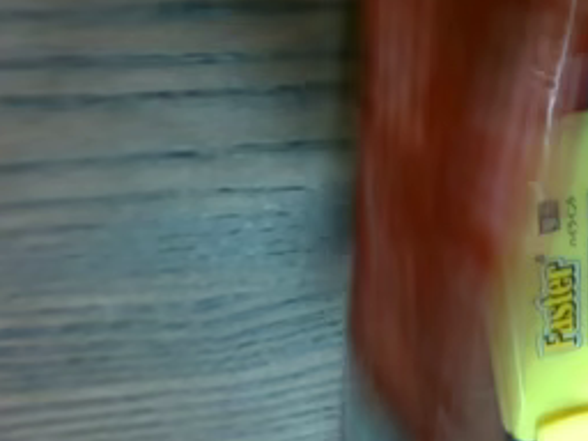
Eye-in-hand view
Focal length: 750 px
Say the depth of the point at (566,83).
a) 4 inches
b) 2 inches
a
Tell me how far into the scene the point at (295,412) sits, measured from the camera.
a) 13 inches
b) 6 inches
b
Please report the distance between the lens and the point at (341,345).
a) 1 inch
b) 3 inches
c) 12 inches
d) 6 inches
d
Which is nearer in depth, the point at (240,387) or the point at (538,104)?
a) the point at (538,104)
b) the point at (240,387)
a
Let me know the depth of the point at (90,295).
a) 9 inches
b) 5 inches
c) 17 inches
b
